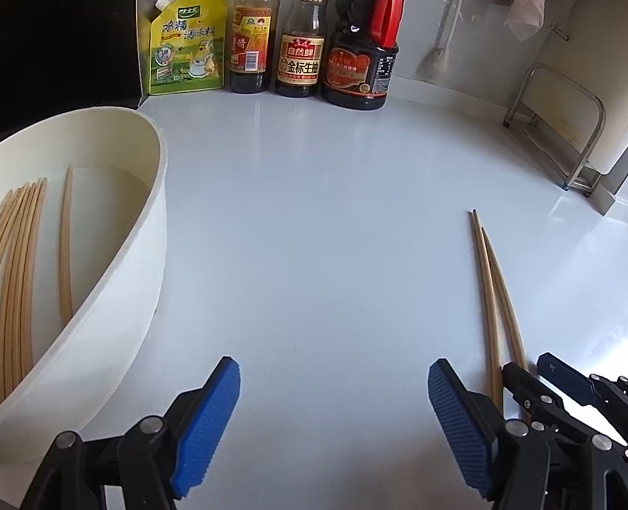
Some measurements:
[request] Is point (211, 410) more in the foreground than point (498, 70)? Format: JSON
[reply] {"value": true}
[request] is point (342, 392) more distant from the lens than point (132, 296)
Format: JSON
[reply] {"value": true}
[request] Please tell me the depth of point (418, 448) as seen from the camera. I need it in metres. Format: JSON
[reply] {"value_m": 0.146}
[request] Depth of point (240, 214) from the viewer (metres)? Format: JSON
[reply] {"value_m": 0.254}
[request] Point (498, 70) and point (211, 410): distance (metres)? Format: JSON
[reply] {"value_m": 0.665}
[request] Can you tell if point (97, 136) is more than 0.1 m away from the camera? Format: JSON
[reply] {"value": true}
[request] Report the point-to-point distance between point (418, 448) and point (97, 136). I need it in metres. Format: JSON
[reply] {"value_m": 0.340}
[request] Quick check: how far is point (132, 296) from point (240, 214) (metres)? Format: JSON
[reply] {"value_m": 0.139}
